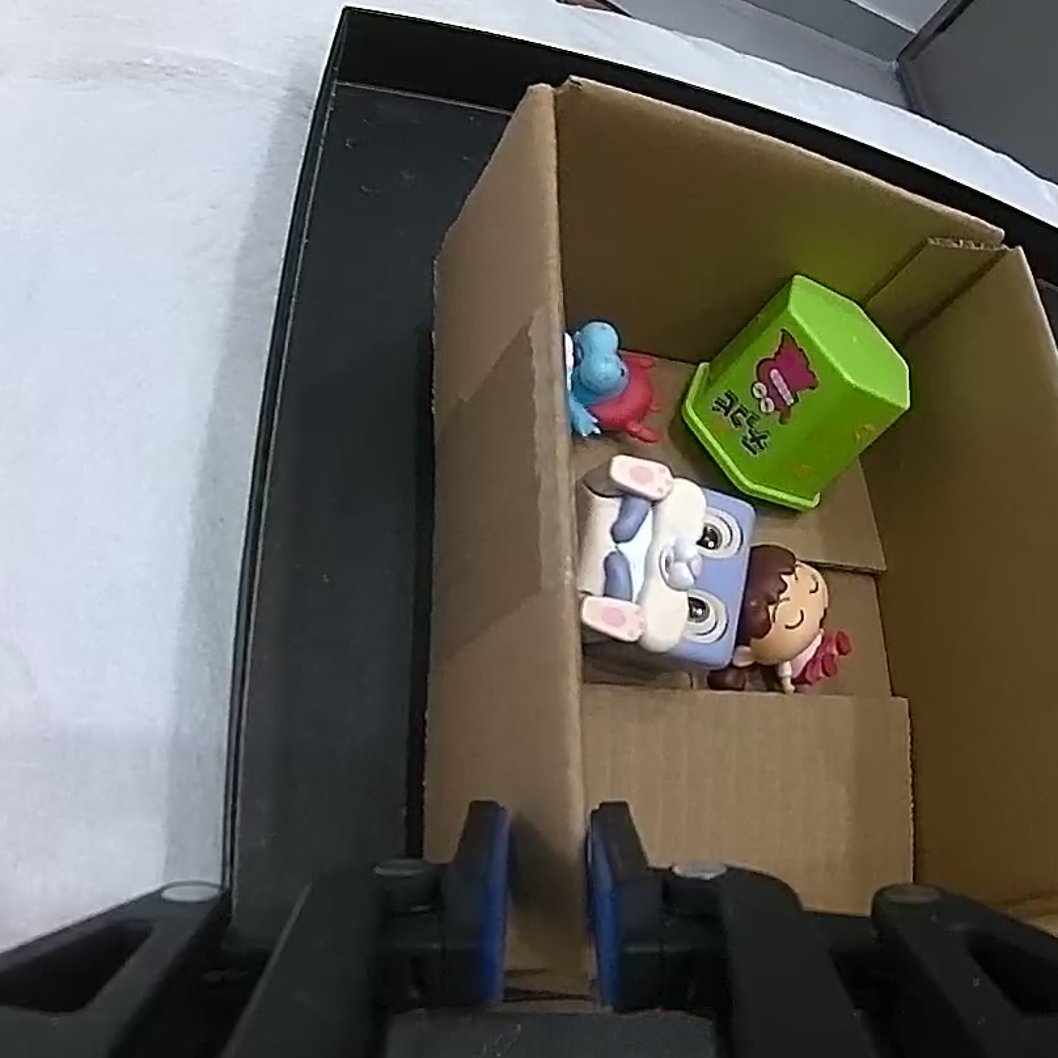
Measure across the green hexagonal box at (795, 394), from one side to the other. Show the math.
Physical span: about 5.1 cm
Edges: (739, 334), (857, 459)
Span in the image = sqrt((857 - 739)^2 + (459 - 334)^2) = 172 px
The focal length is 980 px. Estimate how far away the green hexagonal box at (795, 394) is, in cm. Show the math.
Depth = focal length * physical span / span in the image = 980 * 5.1 / 172 = 29.1 cm
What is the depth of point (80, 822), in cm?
20.9
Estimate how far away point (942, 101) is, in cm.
132.3
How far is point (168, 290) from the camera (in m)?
0.264
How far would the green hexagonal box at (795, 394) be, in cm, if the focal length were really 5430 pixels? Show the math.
Depth = focal length * physical span / span in the image = 5430 * 5.1 / 172 = 161.0 cm
